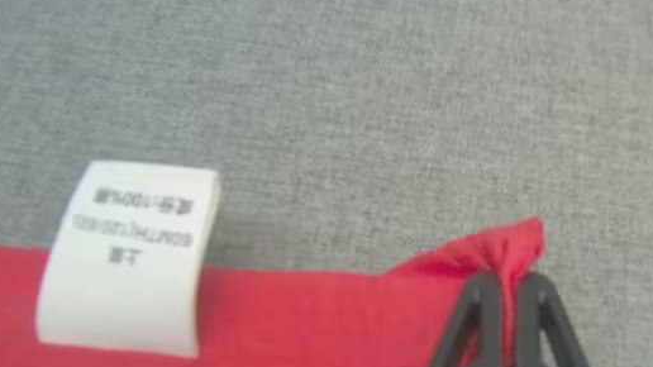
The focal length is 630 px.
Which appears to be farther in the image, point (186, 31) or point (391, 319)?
point (186, 31)

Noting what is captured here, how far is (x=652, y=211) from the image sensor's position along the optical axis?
0.12 metres

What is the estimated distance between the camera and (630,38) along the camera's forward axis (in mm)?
156

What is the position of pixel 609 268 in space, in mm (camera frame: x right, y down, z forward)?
(57, 17, 119)

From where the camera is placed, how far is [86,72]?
0.541ft

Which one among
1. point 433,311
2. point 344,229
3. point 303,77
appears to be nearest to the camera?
point 433,311

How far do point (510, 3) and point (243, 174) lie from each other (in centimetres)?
8.5

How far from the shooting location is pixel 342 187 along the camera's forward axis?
0.453ft

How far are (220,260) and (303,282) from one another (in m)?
0.02

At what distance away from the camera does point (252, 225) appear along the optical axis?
0.445 ft

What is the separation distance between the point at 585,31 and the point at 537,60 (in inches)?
0.73

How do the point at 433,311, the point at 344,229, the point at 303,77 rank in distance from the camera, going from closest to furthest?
1. the point at 433,311
2. the point at 344,229
3. the point at 303,77

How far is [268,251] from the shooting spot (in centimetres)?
13.2

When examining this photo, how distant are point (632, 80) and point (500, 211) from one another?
0.179ft

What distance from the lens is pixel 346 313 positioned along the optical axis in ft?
0.37

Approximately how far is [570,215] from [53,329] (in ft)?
0.32

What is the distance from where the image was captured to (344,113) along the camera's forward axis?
0.492 feet

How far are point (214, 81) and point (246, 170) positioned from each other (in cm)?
2.7

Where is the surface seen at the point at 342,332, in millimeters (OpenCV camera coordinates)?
(2, 26, 110)

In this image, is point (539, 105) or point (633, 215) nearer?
point (633, 215)

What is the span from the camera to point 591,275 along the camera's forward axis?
118 mm

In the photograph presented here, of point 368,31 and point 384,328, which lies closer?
point 384,328

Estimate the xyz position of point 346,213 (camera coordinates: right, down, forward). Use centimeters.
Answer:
(0.4, 0.6, 13.5)
